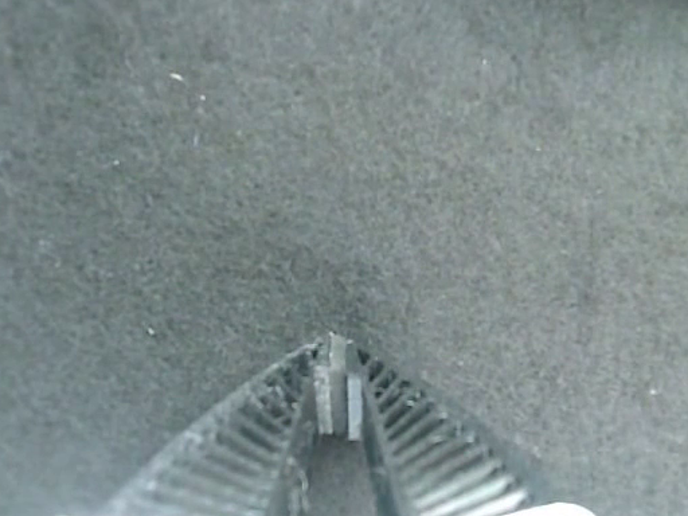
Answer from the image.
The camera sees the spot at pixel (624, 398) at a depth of 4.8in.
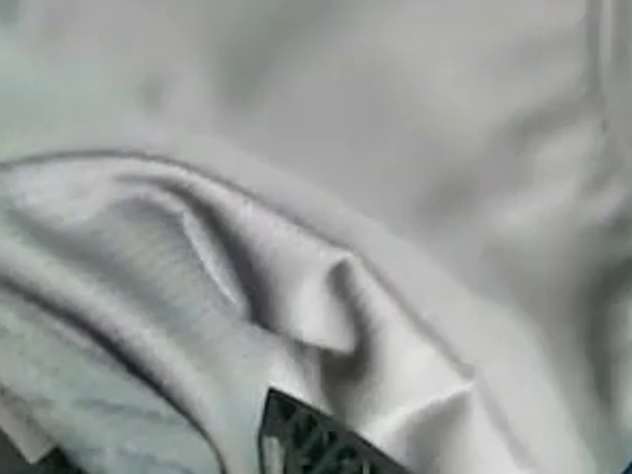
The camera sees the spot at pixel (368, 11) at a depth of 5.9in.
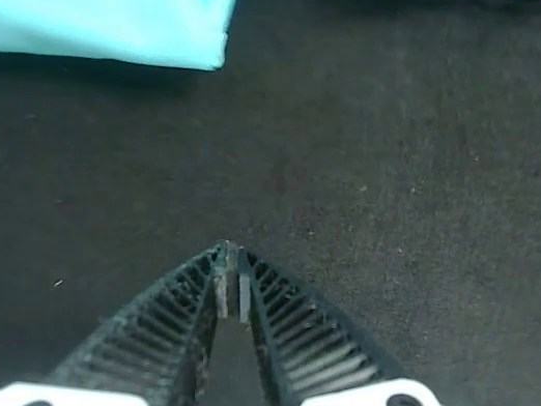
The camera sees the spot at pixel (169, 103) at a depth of 7.1in.
